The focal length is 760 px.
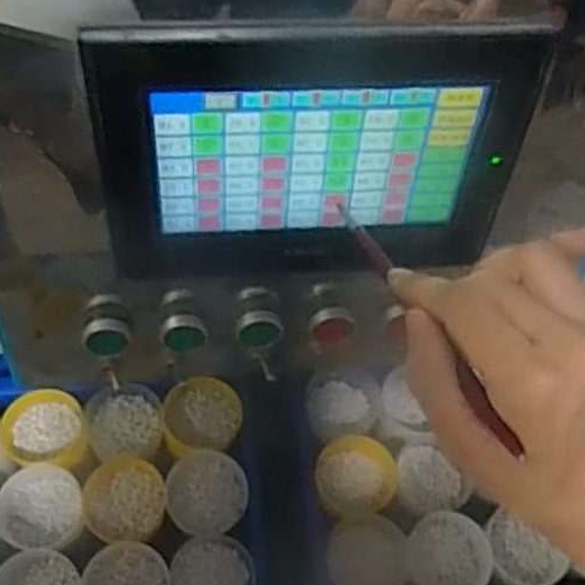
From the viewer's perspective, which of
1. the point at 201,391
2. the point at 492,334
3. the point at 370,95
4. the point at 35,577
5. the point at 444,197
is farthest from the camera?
the point at 201,391

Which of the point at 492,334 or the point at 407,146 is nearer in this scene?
the point at 492,334

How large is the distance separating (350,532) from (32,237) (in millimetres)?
510

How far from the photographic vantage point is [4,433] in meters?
0.599

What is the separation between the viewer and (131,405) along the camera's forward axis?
2.048 feet

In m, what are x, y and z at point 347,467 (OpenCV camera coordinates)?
(0.045, 0.143, 0.624)

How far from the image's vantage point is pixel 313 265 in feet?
1.645

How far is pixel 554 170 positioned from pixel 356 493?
0.318m

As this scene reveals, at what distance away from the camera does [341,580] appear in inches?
22.82

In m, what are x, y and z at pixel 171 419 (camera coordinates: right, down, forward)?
(-0.099, 0.104, 0.623)

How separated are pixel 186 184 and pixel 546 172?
0.189m

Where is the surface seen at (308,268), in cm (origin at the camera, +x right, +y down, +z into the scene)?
(1.1, -1.5, 50.4)

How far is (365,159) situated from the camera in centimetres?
37.3

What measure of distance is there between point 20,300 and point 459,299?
1.770 ft

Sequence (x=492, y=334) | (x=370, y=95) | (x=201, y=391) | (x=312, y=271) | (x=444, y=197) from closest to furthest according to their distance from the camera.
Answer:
(x=492, y=334)
(x=370, y=95)
(x=444, y=197)
(x=312, y=271)
(x=201, y=391)

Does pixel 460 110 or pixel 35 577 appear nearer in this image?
pixel 460 110

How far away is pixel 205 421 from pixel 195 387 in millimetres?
29

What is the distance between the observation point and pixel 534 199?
41.9cm

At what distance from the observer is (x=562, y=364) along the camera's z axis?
0.278 metres

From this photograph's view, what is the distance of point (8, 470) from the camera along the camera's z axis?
1.945 ft

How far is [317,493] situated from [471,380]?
13.26 inches

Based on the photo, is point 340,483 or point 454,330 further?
point 340,483

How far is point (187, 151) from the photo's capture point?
0.355m
